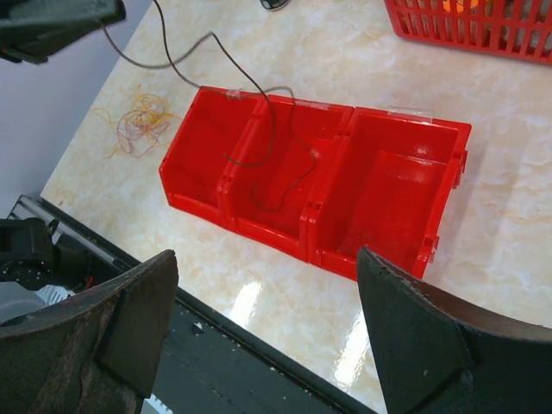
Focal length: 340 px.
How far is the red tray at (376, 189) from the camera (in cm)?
39.2
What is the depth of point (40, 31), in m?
0.206
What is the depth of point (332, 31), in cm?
52.9
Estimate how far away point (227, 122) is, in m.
0.535
